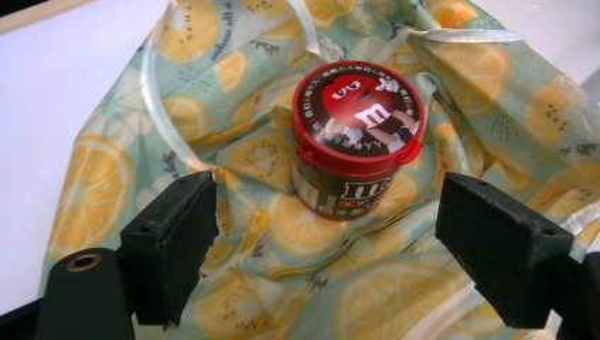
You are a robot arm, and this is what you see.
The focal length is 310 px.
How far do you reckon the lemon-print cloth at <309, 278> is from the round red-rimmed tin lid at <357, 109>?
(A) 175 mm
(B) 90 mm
B

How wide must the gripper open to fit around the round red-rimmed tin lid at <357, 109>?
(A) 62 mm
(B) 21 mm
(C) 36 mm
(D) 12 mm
A

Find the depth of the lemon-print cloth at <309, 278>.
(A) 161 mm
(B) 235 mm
A

